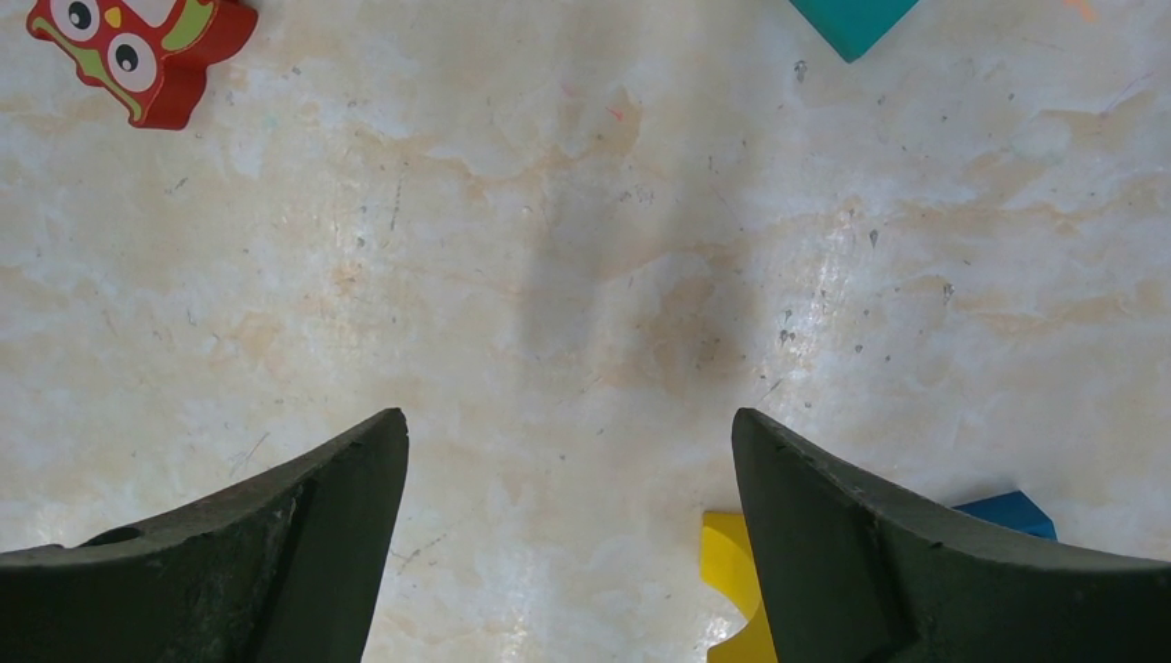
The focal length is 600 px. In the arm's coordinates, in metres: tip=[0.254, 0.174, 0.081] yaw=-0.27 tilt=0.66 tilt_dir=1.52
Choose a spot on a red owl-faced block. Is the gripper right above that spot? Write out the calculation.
Red owl-faced block: pixel (144, 44)
Going straight down, the gripper lands at: (604, 351)
Error right in the image ≈ -0.147 m
Error up in the image ≈ 0.100 m
Image right, in the arm's axes = (cos(yaw), sin(yaw)) = (cos(-0.27), sin(-0.27)) = (0.964, -0.267)
Image up, in the arm's axes = (-sin(yaw), cos(yaw)) = (0.267, 0.964)
Move = error right · image right + error up · image up = -0.147 · (0.964, -0.267) + 0.100 · (0.267, 0.964) = (-0.115, 0.136) m
Goal = tip + move = (0.254, 0.174) + (-0.115, 0.136) = (0.139, 0.310) m
Length of the move = √((-0.115)² + 0.136²) = 0.178 m
Lined up (within 0.02 m)? 0.178 ≥ 0.02, so no
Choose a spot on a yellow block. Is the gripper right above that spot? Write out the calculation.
Yellow block: pixel (725, 551)
Going straight down, the gripper lands at: (604, 351)
Error right in the image ≈ 0.046 m
Error up in the image ≈ -0.068 m
Image right, in the arm's axes = (cos(yaw), sin(yaw)) = (cos(-0.27), sin(-0.27)) = (0.964, -0.267)
Image up, in the arm's axes = (-sin(yaw), cos(yaw)) = (0.267, 0.964)
Move = error right · image right + error up · image up = 0.046 · (0.964, -0.267) + (-0.068) · (0.267, 0.964) = (0.026, -0.078) m
Goal = tip + move = (0.254, 0.174) + (0.026, -0.078) = (0.280, 0.096) m
Length of the move = √(0.026² + (-0.078)²) = 0.082 m
Lined up (within 0.02 m)? 0.082 ≥ 0.02, so no
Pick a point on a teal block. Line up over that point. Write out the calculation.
Teal block: pixel (851, 28)
Going straight down, the gripper lands at: (604, 351)
Error right in the image ≈ 0.070 m
Error up in the image ≈ 0.100 m
Image right, in the arm's axes = (cos(yaw), sin(yaw)) = (cos(-0.27), sin(-0.27)) = (0.964, -0.267)
Image up, in the arm's axes = (-sin(yaw), cos(yaw)) = (0.267, 0.964)
Move = error right · image right + error up · image up = 0.070 · (0.964, -0.267) + 0.100 · (0.267, 0.964) = (0.094, 0.078) m
Goal = tip + move = (0.254, 0.174) + (0.094, 0.078) = (0.348, 0.252) m
Length of the move = √(0.094² + 0.078²) = 0.122 m
Lined up before the move (within 0.02 m)? 0.122 ≥ 0.02, so no
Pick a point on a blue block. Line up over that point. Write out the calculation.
Blue block: pixel (1005, 510)
Going straight down, the gripper lands at: (604, 351)
Error right in the image ≈ 0.138 m
Error up in the image ≈ -0.048 m
Image right, in the arm's axes = (cos(yaw), sin(yaw)) = (cos(-0.27), sin(-0.27)) = (0.964, -0.267)
Image up, in the arm's axes = (-sin(yaw), cos(yaw)) = (0.267, 0.964)
Move = error right · image right + error up · image up = 0.138 · (0.964, -0.267) + (-0.048) · (0.267, 0.964) = (0.120, -0.083) m
Goal = tip + move = (0.254, 0.174) + (0.120, -0.083) = (0.374, 0.091) m
Length of the move = √(0.120² + (-0.083)²) = 0.146 m
Lined up before the move (within 0.02 m)? 0.146 ≥ 0.02, so no
